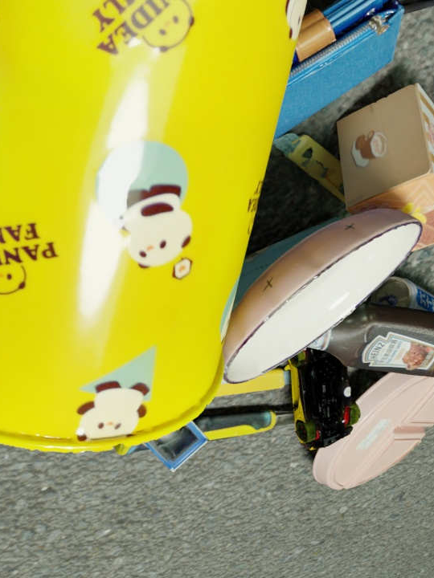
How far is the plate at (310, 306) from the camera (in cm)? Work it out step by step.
Endpoints: (224, 379), (422, 224)
True span ~ 19.5 cm
Span in pixels = sqrt((422 - 224)**2 + (379 - 224)**2) = 251 px
Focal length ~ 740 px
Distance = focal length * true span / span in pixels = 740 * 19.5 / 251 = 57.5 cm
